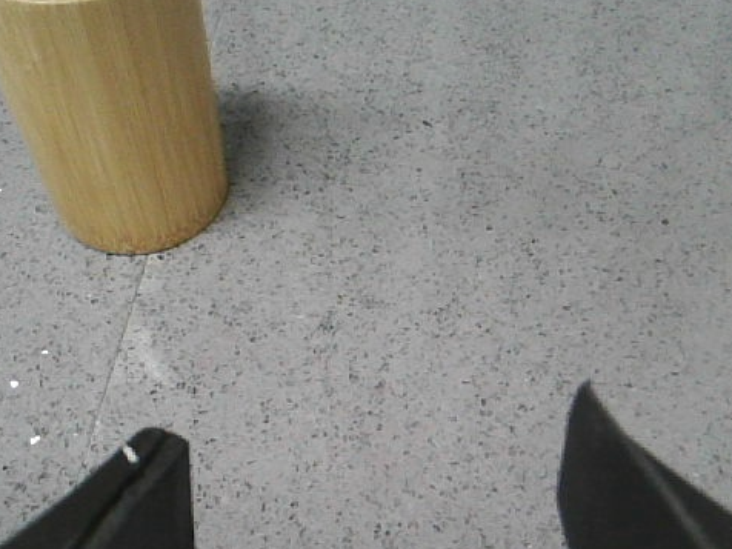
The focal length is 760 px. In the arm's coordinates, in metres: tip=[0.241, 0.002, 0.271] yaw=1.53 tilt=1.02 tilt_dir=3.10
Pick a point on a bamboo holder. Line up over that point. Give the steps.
Bamboo holder: at (100, 103)
Where the gripper would land: below the picture
Error right in the picture ≈ -0.094 m
Error up in the picture ≈ 0.166 m
Picture right, in the arm's axes = (cos(yaw), sin(yaw)) = (cos(1.53), sin(1.53)) = (0.041, 0.999)
Picture up, in the arm's axes = (-sin(yaw), cos(yaw)) = (-0.999, 0.041)
Move = error right · picture right + error up · picture up = -0.094 · (0.041, 0.999) + 0.166 · (-0.999, 0.041) = (-0.170, -0.087) m
New position = tip + move = (0.241, 0.002) + (-0.170, -0.087) = (0.071, -0.085) m
Distance to move = √((-0.170)² + (-0.087)²) = 0.191 m
Lined up before moving (within 0.02 m)? 0.191 ≥ 0.02, so no
